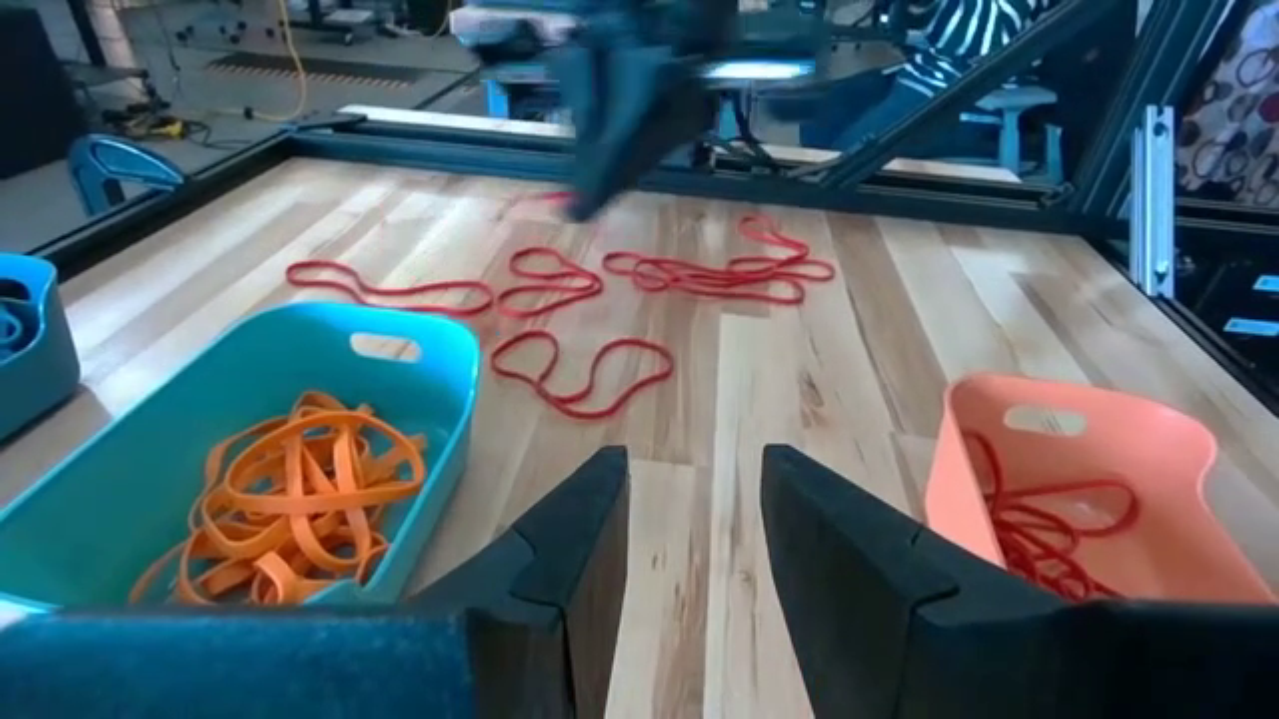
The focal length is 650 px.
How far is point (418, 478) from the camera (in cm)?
25.9
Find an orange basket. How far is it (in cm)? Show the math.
Pixel: (1036, 436)
Endpoints: (1093, 577), (1131, 396)
Apparent span = √((1131 - 1093)² + (577 - 396)²) = 185 px
Real span ≈ 7.6 cm
Distance from the camera = focal length · real span / apparent span = 650 · 7.6 / 185 = 26.7 cm
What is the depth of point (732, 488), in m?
0.292
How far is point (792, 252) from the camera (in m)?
0.499
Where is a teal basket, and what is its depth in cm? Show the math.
Pixel: (36, 368)
Endpoints: (39, 260), (39, 416)
Apparent span = 416 - 260 = 156 px
Real span ≈ 7.1 cm
Distance from the camera = focal length · real span / apparent span = 650 · 7.1 / 156 = 29.6 cm
